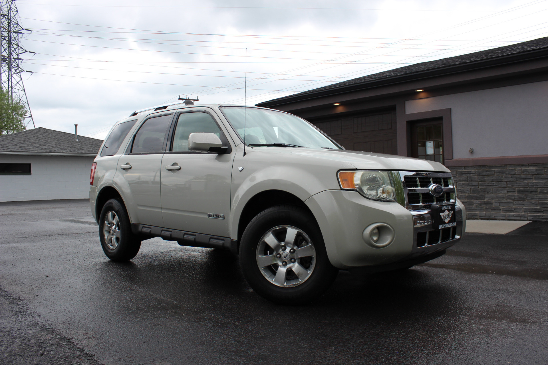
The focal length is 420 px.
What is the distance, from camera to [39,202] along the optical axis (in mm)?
23562

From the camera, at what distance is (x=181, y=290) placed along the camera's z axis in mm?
4285

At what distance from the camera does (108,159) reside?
584cm

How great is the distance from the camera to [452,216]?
3947 millimetres

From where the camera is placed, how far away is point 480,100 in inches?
392

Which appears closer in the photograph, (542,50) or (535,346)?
(535,346)

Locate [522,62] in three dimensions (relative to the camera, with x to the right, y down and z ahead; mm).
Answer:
(5224, -2536, 8930)

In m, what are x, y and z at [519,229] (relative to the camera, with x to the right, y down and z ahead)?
(4.71, 0.90, 8.14)

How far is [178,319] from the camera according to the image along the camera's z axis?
3.41 metres

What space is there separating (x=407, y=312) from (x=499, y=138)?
770 cm

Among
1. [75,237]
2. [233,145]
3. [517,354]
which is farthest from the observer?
[75,237]

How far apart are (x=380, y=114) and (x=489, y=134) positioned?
2.97 meters

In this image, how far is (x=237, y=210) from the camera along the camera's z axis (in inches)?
157

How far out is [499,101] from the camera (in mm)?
9664

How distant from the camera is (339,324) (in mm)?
3248

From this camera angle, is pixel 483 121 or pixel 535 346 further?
pixel 483 121

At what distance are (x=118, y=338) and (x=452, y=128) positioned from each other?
9.49 metres

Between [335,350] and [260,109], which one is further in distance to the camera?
[260,109]

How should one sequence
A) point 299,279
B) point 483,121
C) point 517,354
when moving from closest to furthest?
1. point 517,354
2. point 299,279
3. point 483,121

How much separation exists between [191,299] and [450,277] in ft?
9.23

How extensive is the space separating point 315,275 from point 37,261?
4.30 metres

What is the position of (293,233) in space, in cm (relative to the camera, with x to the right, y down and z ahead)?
(17, 44, 363)

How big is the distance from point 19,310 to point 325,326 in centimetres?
259
